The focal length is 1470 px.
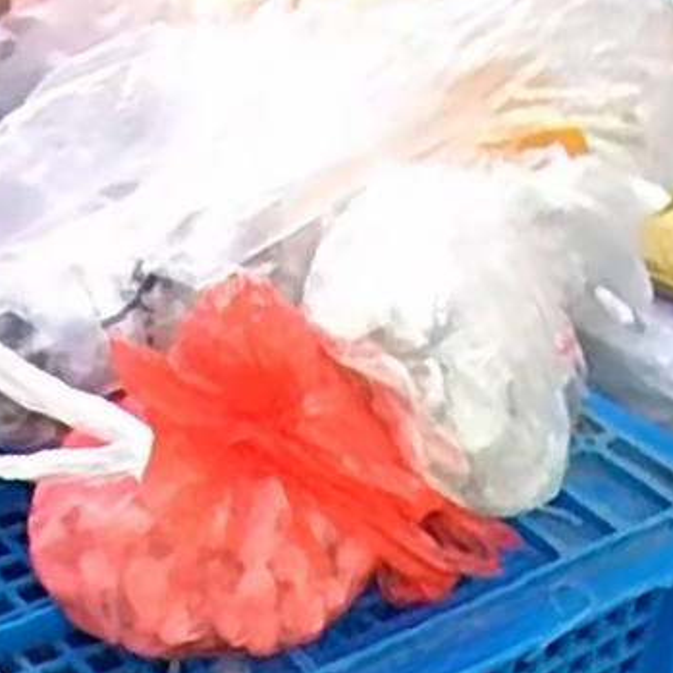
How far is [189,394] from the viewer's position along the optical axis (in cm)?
51.9

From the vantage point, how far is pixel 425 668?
532mm

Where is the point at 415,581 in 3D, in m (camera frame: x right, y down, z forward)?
(0.029, 0.090, 0.537)

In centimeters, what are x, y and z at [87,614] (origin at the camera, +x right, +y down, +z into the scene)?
(-8.6, 9.6, 49.8)

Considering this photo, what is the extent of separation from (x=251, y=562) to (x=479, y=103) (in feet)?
0.69

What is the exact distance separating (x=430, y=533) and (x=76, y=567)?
132mm

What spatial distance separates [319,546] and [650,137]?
0.24 metres

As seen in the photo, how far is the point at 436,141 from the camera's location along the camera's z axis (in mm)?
597

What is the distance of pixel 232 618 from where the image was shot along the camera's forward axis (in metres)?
0.49

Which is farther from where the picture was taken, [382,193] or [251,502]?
[382,193]

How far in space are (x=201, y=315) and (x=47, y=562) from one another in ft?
0.33

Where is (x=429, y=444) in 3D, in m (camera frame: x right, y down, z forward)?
(0.035, 0.041, 0.554)

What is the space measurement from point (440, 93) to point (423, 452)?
0.14m

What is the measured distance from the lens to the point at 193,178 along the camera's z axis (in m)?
0.56

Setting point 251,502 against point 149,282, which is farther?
point 149,282

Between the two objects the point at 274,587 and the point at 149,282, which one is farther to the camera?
the point at 149,282

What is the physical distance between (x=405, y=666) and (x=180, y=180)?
0.20 m

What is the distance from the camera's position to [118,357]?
534 millimetres

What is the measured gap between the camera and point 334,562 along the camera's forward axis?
0.51 meters

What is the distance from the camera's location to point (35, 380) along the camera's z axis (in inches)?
17.48

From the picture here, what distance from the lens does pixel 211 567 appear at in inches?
19.80
